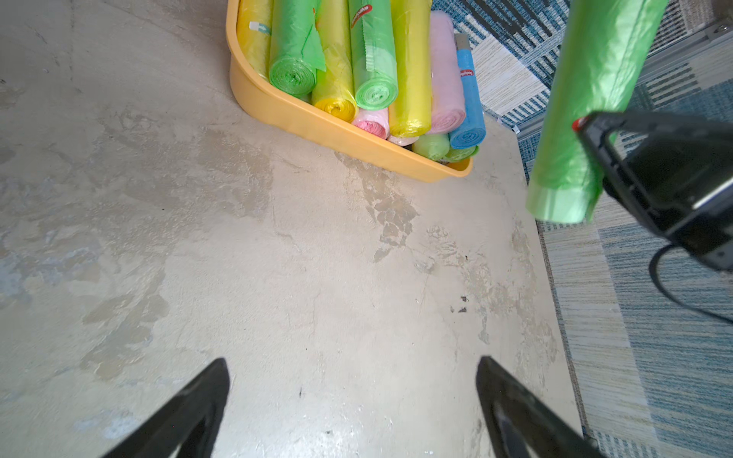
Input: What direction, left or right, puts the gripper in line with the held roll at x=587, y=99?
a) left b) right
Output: b
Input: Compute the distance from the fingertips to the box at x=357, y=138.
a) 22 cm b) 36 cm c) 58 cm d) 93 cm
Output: a
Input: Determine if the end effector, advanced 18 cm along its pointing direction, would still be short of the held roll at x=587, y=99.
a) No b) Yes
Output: a
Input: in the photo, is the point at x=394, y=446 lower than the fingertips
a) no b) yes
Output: b
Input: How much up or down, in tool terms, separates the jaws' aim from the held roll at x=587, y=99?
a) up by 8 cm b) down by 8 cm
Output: a
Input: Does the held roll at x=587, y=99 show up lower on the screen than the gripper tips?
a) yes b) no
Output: b
